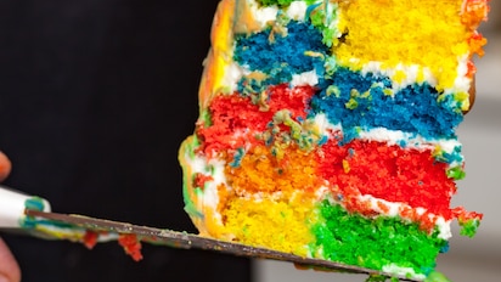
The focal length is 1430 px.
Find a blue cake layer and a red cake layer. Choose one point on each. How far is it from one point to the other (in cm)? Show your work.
Blue cake layer: pixel (384, 106), depth ≈ 56.6 cm
Red cake layer: pixel (387, 174), depth ≈ 56.8 cm
Difference across the image ≈ 2.7 cm
Depth difference = 56.8 − 56.6 = 0.2 cm
Distance = √(difference across the image² + depth difference²) = √(2.7² + 0.2²) = 2.7 cm
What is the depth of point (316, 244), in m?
0.576
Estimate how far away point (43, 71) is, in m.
0.746
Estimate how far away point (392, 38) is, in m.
0.562
